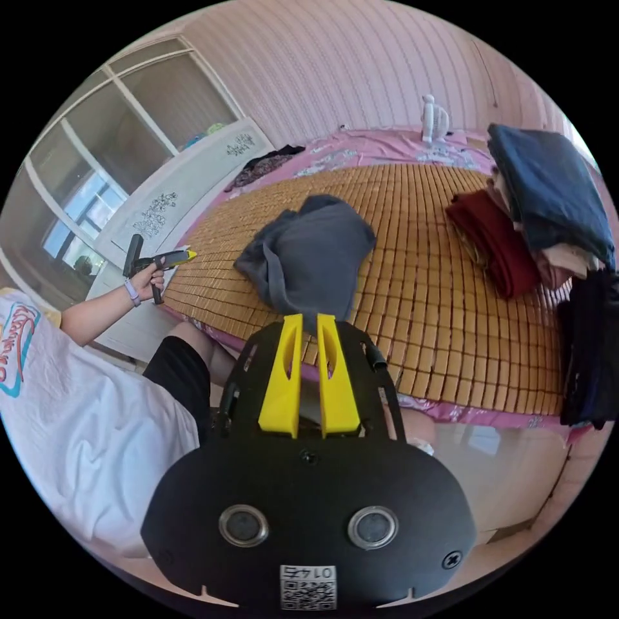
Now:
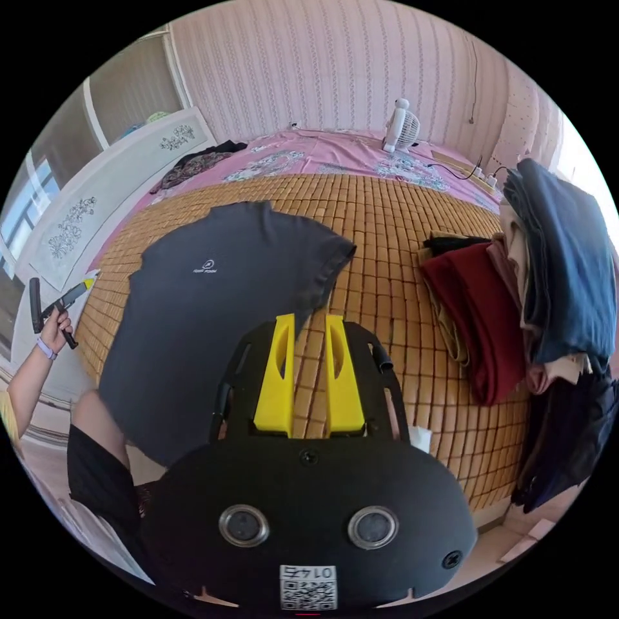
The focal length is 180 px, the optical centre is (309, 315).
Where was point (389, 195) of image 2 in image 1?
[426, 174]
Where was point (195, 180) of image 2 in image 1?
[267, 178]
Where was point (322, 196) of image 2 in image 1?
[376, 179]
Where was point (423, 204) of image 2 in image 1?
[454, 178]
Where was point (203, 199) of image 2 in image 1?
[281, 189]
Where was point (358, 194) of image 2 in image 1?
[403, 175]
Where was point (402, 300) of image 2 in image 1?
[436, 233]
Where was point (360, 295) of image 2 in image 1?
[407, 231]
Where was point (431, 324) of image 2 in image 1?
[458, 246]
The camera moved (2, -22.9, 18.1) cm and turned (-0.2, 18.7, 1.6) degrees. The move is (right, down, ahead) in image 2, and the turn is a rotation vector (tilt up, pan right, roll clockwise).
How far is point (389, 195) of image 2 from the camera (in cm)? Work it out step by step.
Same point in image 1: (426, 174)
Lens distortion: too large to triangulate
Estimated depth ≈ 55.8 cm
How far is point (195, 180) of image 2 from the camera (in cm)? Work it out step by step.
Same point in image 1: (267, 178)
Lens distortion: too large to triangulate
Estimated depth ≈ 91.1 cm
